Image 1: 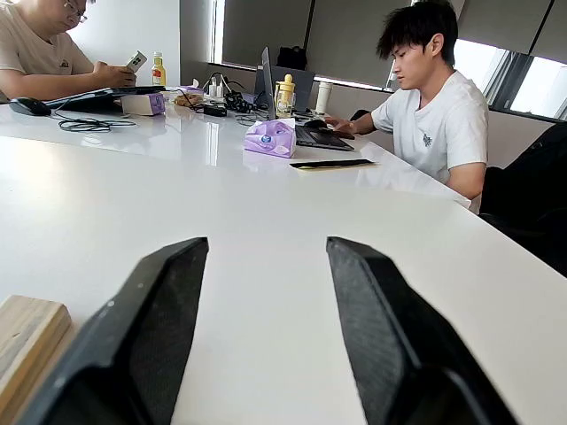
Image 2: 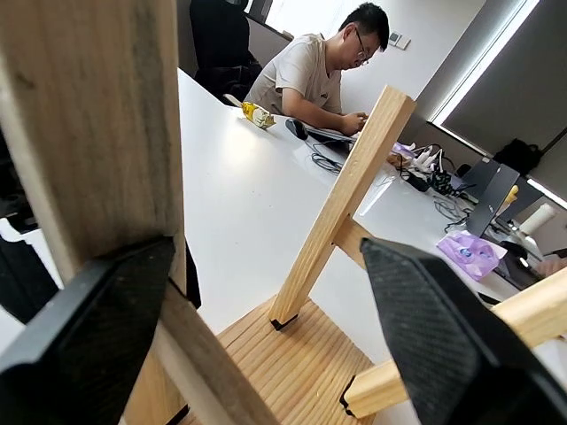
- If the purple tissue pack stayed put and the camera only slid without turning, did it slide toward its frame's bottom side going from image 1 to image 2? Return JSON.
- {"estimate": "no"}
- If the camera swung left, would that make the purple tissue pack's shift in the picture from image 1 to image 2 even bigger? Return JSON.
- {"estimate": "yes"}
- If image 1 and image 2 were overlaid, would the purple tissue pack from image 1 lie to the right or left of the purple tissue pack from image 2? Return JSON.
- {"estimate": "left"}
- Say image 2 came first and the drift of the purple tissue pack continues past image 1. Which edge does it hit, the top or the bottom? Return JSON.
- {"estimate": "the top"}
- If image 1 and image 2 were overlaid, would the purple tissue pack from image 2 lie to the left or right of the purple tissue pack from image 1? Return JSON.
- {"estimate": "right"}
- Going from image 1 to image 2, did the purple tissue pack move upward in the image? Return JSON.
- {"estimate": "no"}
